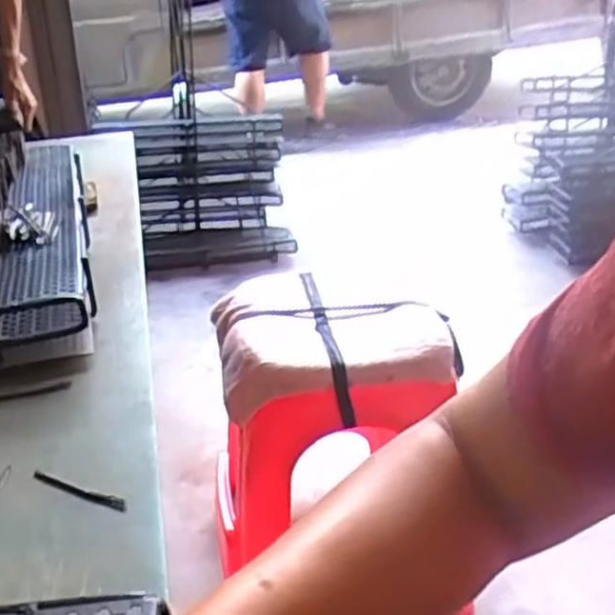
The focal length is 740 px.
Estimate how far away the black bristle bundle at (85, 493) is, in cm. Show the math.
Edge pixels: (33, 475), (126, 506)
Physical size: about 8.0 cm
Size in pixels = sqrt((126 - 33)^2 + (506 - 475)^2) = 98 px
Distance = focal length * physical size / size in pixels = 740 * 8.0 / 98 = 60.4 cm
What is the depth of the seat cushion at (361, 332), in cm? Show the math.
Edge pixels: (222, 375), (450, 327)
Physical size: about 34.8 cm
Size in pixels = sqrt((450 - 222)^2 + (375 - 327)^2) = 233 px
Distance = focal length * physical size / size in pixels = 740 * 34.8 / 233 = 110.5 cm
